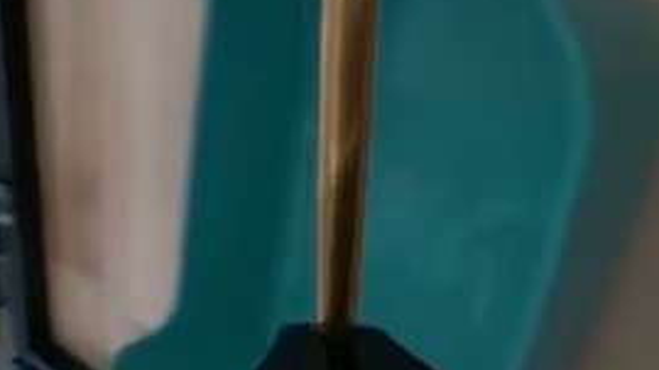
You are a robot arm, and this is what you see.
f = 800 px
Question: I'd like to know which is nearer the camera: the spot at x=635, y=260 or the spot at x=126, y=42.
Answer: The spot at x=635, y=260, it seems.

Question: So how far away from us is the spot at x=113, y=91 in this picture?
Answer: 38.0 cm or so.

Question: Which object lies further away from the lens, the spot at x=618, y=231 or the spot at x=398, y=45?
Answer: The spot at x=398, y=45.

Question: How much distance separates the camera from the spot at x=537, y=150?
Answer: I'd say 23.3 cm.

